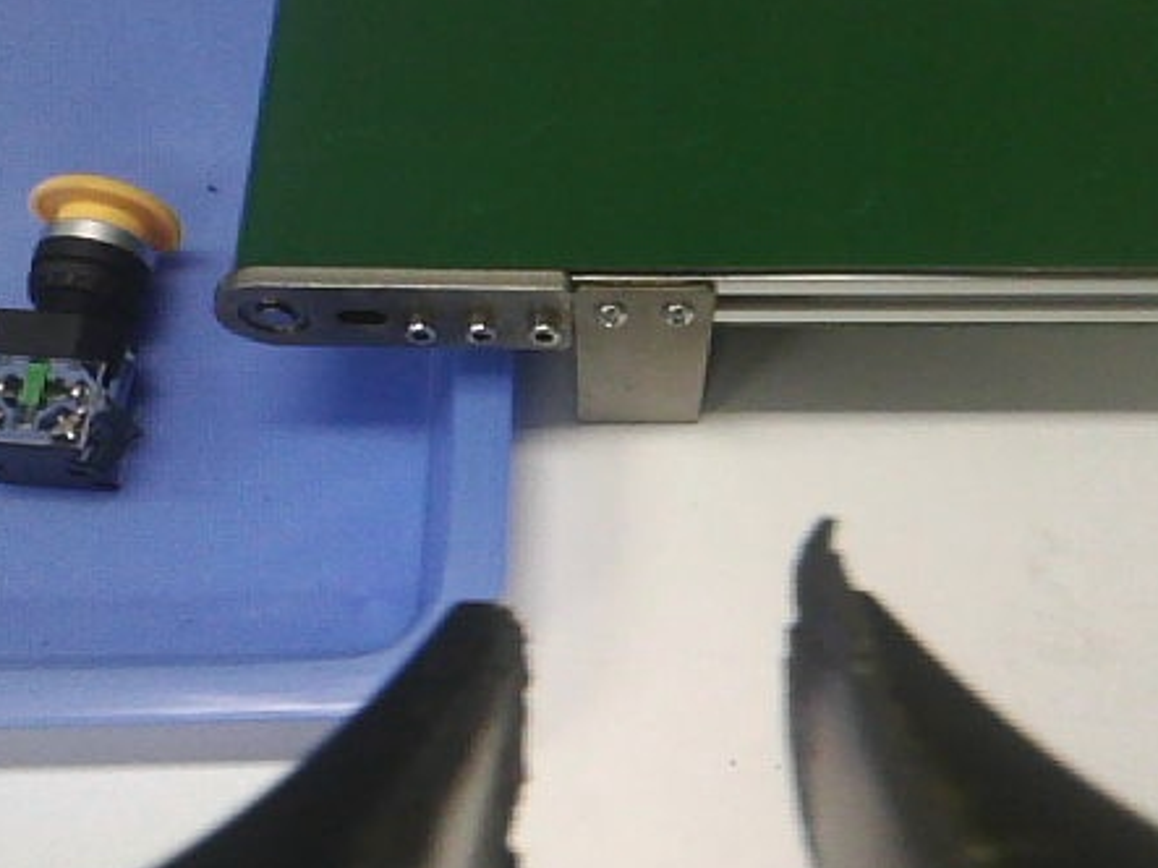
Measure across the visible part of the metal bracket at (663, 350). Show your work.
Physical size ≈ 3.2 cm
Edges: (579, 350), (709, 350)
Apparent size = 709 − 579 = 130 px
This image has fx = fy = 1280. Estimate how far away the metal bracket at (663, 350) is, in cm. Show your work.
Distance = focal length × physical size ÷ apparent size = 1280 × 3.2 ÷ 130 = 31.5 cm
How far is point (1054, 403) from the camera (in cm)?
36.9
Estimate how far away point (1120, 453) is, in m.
0.364
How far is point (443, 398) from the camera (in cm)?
34.1
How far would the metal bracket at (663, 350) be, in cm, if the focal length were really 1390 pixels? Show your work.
Distance = focal length × physical size ÷ apparent size = 1390 × 3.2 ÷ 130 = 34.2 cm
